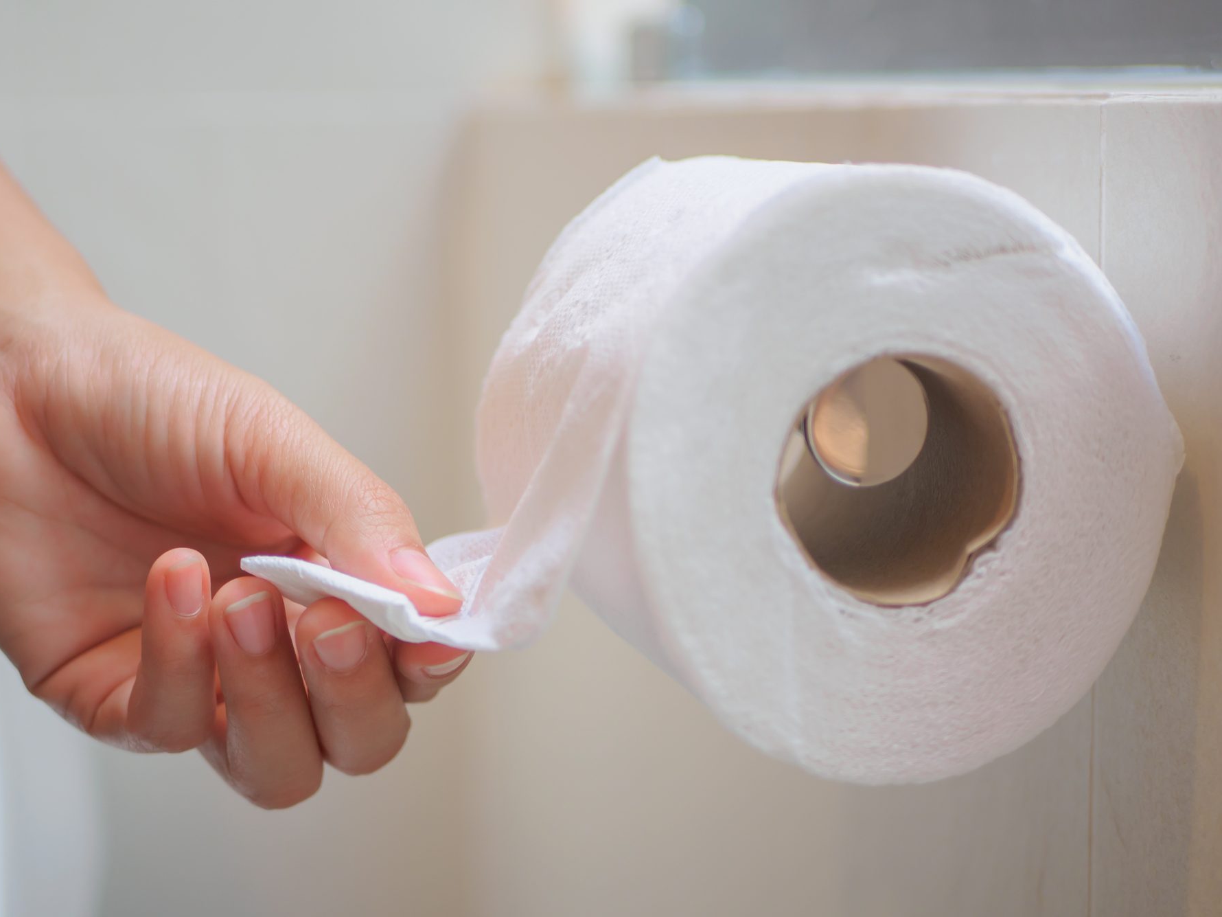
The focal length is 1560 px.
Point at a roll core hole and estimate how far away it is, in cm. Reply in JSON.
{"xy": [915, 500], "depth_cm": 30.6}
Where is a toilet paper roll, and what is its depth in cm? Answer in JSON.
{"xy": [717, 493], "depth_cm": 23.6}
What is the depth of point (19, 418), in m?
0.375
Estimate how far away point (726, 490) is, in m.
0.236
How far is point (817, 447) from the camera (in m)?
0.347
